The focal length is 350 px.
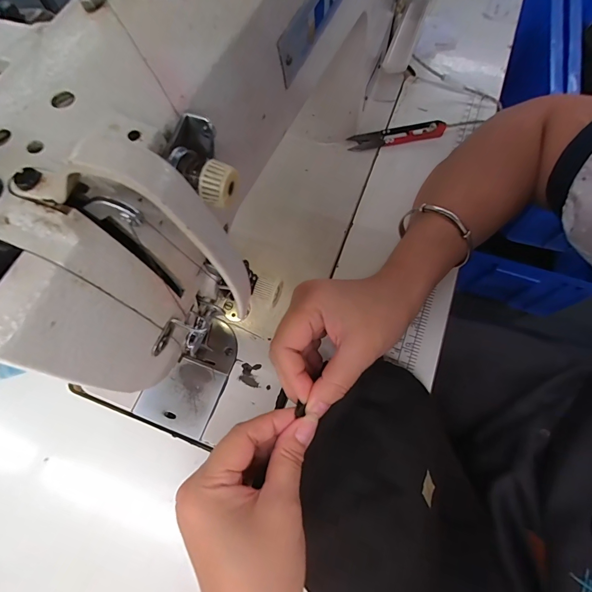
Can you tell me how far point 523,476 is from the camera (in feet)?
1.108

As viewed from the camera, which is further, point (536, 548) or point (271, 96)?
point (536, 548)

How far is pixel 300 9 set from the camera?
0.171m

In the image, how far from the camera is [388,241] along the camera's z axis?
0.349 metres

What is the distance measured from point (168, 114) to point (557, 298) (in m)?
0.979

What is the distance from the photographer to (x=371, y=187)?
373mm

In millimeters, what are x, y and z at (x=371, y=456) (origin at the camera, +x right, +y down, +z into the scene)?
(57, 121, 263)

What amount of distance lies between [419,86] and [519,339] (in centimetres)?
36.7

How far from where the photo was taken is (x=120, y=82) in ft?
0.390

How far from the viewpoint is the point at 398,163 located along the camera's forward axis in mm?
383

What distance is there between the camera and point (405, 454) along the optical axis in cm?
27.3

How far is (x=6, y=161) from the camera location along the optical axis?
0.352ft

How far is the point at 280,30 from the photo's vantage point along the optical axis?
16.3 centimetres

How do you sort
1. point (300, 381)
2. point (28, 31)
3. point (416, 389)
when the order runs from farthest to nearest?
point (416, 389), point (300, 381), point (28, 31)

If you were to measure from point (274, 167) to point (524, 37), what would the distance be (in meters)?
0.562

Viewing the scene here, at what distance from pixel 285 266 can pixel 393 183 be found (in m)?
0.152

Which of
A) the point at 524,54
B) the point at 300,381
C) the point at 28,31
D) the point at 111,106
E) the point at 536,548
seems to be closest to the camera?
the point at 111,106

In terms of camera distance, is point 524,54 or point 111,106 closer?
point 111,106

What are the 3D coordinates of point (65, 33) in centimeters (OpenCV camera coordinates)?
(-8.7, -9.9, 13.3)

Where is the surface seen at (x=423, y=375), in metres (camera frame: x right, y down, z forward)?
(0.111, 0.069, 0.303)

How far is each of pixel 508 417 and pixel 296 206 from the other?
34.8cm

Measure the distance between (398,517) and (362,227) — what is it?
25.0cm

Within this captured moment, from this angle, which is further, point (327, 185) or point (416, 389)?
point (327, 185)
